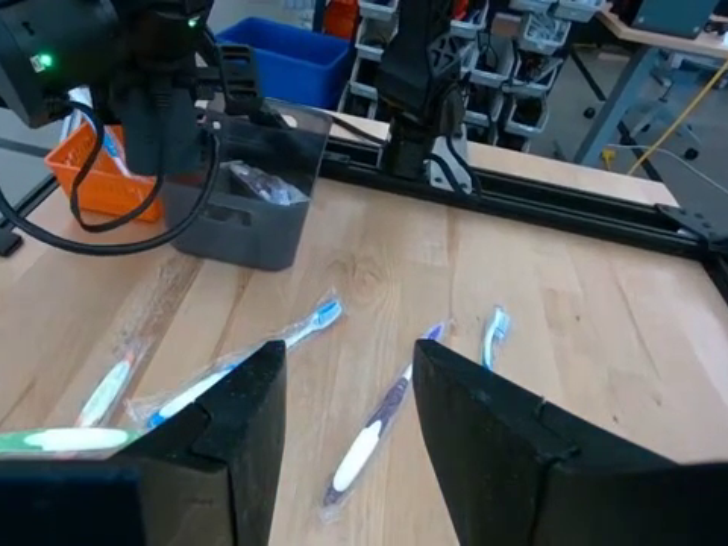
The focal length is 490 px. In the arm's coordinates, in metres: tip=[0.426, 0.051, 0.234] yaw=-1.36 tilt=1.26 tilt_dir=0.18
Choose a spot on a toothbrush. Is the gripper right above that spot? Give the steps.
Toothbrush: at (326, 313)
Going straight down, the gripper lands: below the image
Error right in the image: about 0.032 m
Error up in the image: about 0.234 m
Image right, in the arm's axes = (cos(yaw), sin(yaw)) = (cos(-1.36), sin(-1.36)) = (0.209, -0.978)
Image up, in the arm's axes = (-sin(yaw), cos(yaw)) = (0.978, 0.209)
Move = error right * image right + error up * image up = 0.032 * (0.209, -0.978) + 0.234 * (0.978, 0.209) = (0.236, 0.018) m
New position = tip + move = (0.426, 0.051) + (0.236, 0.018) = (0.662, 0.069) m
Length of the move = sqrt(0.236^2 + 0.018^2) = 0.237 m
Lined up (within 0.02 m)? 0.237 >= 0.02, so no
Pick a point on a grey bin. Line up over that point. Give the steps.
Grey bin: at (246, 229)
Going straight down, the gripper lands: below the image
Error right in the image: about -0.043 m
Error up in the image: about 0.286 m
Image right, in the arm's axes = (cos(yaw), sin(yaw)) = (cos(-1.36), sin(-1.36)) = (0.209, -0.978)
Image up, in the arm's axes = (-sin(yaw), cos(yaw)) = (0.978, 0.209)
Move = error right * image right + error up * image up = -0.043 * (0.209, -0.978) + 0.286 * (0.978, 0.209) = (0.271, 0.102) m
New position = tip + move = (0.426, 0.051) + (0.271, 0.102) = (0.697, 0.153) m
Length of the move = sqrt(0.271^2 + 0.102^2) = 0.290 m
Lined up to begin with (within 0.02 m)? 0.290 >= 0.02, so no
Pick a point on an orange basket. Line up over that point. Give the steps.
Orange basket: at (111, 191)
Going straight down, the gripper lands: below the image
Error right in the image: about -0.177 m
Error up in the image: about 0.340 m
Image right, in the arm's axes = (cos(yaw), sin(yaw)) = (cos(-1.36), sin(-1.36)) = (0.209, -0.978)
Image up, in the arm's axes = (-sin(yaw), cos(yaw)) = (0.978, 0.209)
Move = error right * image right + error up * image up = -0.177 * (0.209, -0.978) + 0.340 * (0.978, 0.209) = (0.296, 0.244) m
New position = tip + move = (0.426, 0.051) + (0.296, 0.244) = (0.722, 0.295) m
Length of the move = sqrt(0.296^2 + 0.244^2) = 0.384 m
Lined up to begin with (within 0.02 m)? 0.384 >= 0.02, so no
